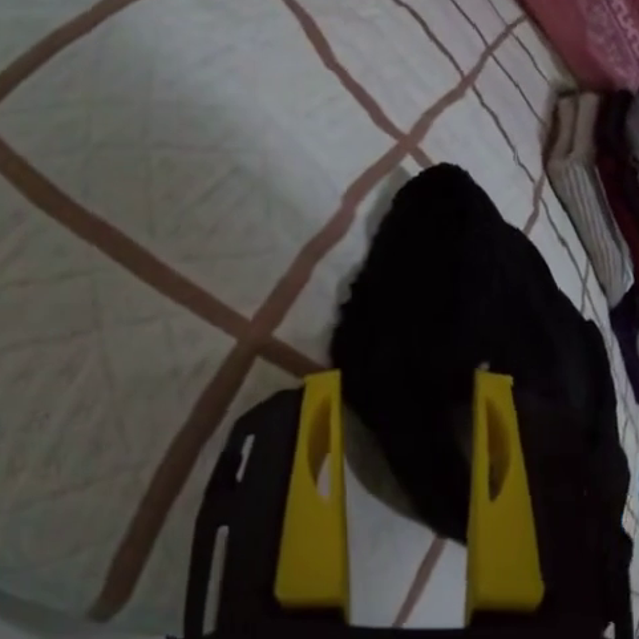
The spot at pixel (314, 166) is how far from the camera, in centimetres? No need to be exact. Roughly 25 centimetres.
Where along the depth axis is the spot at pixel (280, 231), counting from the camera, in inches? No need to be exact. Around 9 inches.
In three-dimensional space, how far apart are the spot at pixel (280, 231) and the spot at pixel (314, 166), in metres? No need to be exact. I'd say 0.06 metres.
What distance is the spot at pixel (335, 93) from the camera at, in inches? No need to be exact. 10 inches from the camera.
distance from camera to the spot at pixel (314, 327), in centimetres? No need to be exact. About 23 centimetres from the camera.
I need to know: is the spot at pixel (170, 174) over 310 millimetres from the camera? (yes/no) no
